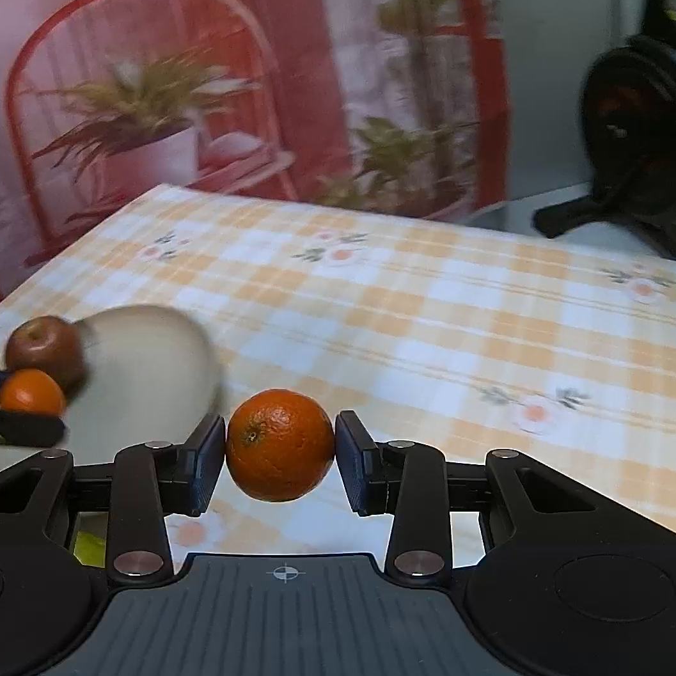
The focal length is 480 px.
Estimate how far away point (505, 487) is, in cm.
7.4
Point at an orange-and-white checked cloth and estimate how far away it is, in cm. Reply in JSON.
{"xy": [662, 382], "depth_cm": 23.4}
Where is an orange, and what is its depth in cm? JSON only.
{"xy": [278, 451], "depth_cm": 13.2}
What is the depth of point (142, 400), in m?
0.328
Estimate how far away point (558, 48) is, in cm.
107.1
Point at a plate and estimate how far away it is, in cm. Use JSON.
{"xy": [150, 385], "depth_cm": 33.7}
